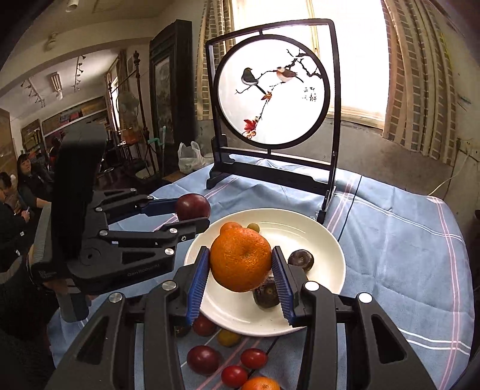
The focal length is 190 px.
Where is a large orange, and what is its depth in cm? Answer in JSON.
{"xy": [240, 255], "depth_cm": 11.2}
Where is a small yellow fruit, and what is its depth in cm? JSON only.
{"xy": [227, 339], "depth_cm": 18.1}
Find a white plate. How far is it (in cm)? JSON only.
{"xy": [290, 230], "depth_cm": 34.8}
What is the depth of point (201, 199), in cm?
19.2
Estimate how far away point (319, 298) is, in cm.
6.8
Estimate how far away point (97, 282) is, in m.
0.082
